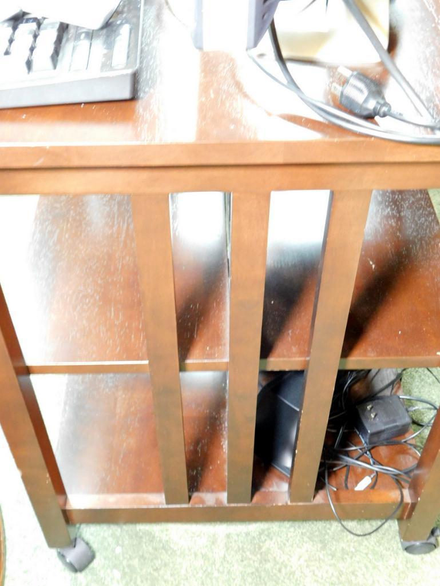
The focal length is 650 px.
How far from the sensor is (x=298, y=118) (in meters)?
0.46

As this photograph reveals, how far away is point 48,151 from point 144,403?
59 centimetres

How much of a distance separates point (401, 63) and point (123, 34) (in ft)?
0.73

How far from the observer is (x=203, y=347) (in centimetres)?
65

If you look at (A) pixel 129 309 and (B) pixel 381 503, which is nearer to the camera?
(A) pixel 129 309

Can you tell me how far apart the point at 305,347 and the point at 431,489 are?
0.93 ft

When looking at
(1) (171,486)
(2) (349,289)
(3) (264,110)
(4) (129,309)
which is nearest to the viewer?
(3) (264,110)

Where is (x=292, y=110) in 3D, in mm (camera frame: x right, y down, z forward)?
(53, -133, 471)

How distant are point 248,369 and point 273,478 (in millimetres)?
294

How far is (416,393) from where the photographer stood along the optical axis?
1070 mm

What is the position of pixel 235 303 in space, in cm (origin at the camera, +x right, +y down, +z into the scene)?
(1, 1, 58)

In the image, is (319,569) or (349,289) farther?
(319,569)

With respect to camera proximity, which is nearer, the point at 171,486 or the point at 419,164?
the point at 419,164

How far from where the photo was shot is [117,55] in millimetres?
477

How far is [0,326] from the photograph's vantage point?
58cm

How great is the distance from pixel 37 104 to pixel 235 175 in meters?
0.15

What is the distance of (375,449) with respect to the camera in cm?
92

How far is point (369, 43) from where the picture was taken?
516 millimetres

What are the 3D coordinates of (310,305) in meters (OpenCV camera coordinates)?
(0.10, 0.01, 0.69)

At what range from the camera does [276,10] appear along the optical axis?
47 centimetres

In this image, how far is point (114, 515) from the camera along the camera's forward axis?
0.87m

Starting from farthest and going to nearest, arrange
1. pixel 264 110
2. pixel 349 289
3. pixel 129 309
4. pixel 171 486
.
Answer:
1. pixel 171 486
2. pixel 129 309
3. pixel 349 289
4. pixel 264 110

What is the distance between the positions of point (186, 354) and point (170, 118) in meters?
0.26
